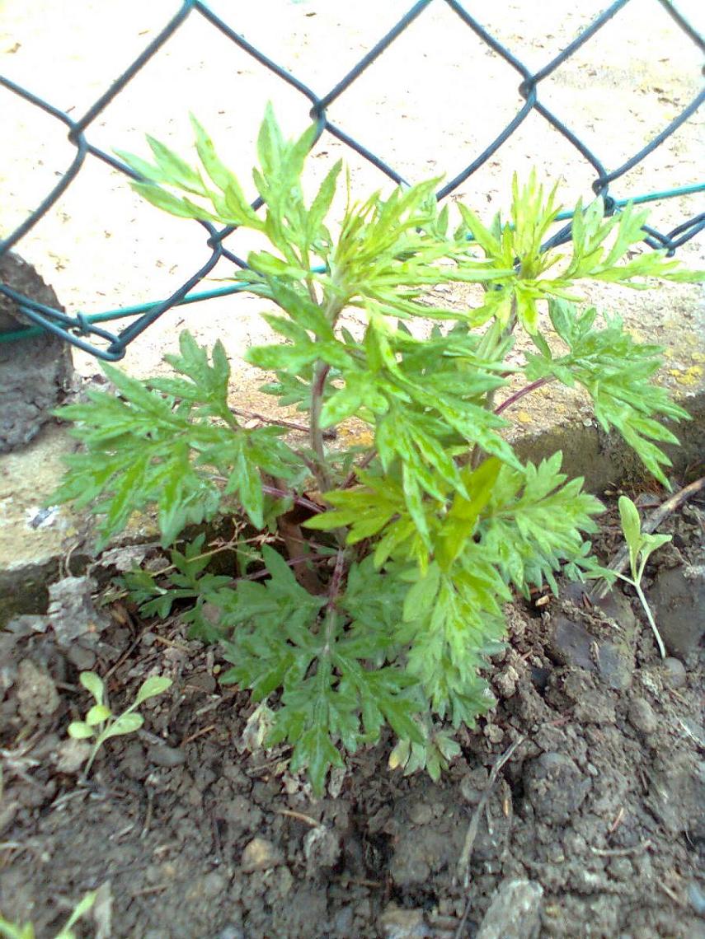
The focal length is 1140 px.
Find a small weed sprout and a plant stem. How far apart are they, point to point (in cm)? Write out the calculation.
Small weed sprout: at (639, 556), depth ≈ 40.1 cm
Plant stem: at (489, 349), depth ≈ 32.2 cm
Difference in the image plane ≈ 9.0 cm
Depth difference = 40.1 − 32.2 = 7.9 cm
Straight-line distance = √(difference in the image plane² + depth difference²) = √(9.0² + 7.9²) = 12.0 cm
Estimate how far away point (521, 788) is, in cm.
34.5
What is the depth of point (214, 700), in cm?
35.8
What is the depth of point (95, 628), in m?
0.36
